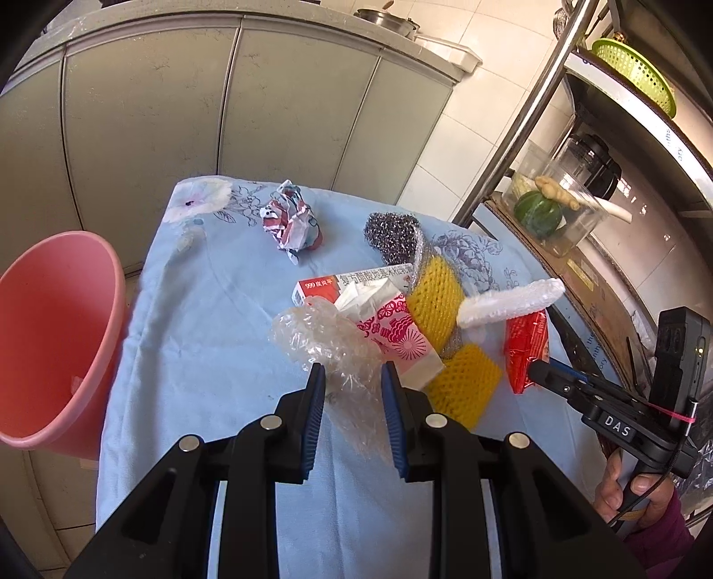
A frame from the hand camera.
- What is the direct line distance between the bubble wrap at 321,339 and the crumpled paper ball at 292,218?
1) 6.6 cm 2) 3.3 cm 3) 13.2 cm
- 3) 13.2 cm
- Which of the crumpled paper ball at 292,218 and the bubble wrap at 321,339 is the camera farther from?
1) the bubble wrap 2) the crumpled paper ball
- 2) the crumpled paper ball
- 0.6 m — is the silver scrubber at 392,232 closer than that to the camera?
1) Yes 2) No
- 1) Yes
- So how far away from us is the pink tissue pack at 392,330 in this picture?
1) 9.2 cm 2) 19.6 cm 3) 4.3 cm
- 2) 19.6 cm
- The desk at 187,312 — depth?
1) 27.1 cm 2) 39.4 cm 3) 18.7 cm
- 3) 18.7 cm
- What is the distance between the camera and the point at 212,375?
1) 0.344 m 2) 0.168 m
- 2) 0.168 m
